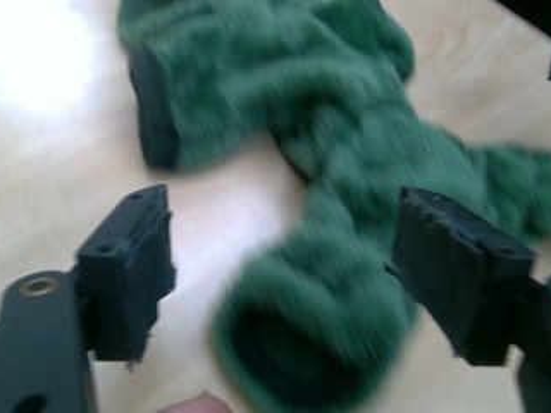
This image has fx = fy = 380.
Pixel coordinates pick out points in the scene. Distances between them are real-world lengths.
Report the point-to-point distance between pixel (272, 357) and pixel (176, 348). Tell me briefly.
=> Approximately 1.3 inches.
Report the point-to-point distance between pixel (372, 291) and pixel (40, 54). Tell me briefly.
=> Approximately 7.5 inches.
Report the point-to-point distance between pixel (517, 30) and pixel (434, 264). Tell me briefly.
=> Approximately 17.1 inches.
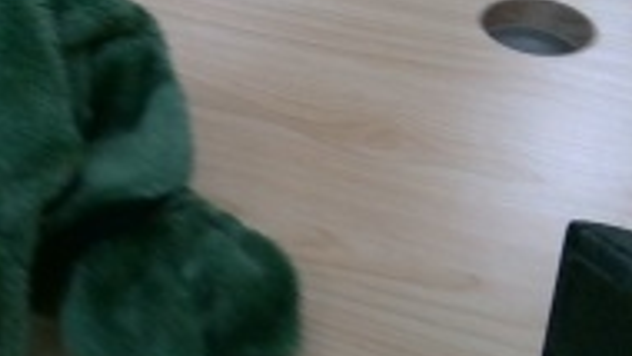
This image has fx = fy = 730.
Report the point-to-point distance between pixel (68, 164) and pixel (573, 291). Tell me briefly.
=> Approximately 5.5 inches.
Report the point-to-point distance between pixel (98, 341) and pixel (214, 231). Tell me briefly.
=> Approximately 1.9 inches.
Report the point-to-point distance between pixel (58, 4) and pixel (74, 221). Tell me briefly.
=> Approximately 2.5 inches.
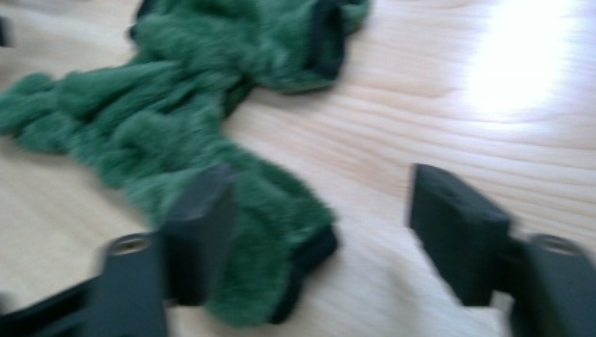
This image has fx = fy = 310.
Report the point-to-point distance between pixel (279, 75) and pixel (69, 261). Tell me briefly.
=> Approximately 5.7 inches.
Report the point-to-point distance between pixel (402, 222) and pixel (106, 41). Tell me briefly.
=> Approximately 11.4 inches.
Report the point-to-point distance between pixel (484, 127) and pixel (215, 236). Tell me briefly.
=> Approximately 5.9 inches.
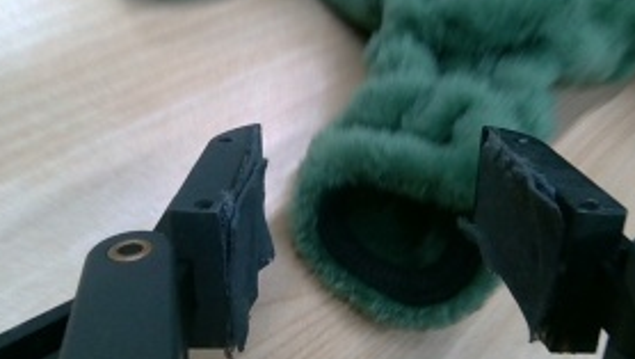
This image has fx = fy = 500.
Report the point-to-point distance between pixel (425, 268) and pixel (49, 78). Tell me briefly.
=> Approximately 4.3 inches.
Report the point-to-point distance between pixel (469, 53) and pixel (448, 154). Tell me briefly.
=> Approximately 2.1 inches.
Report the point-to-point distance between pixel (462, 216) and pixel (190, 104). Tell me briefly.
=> Approximately 3.1 inches.
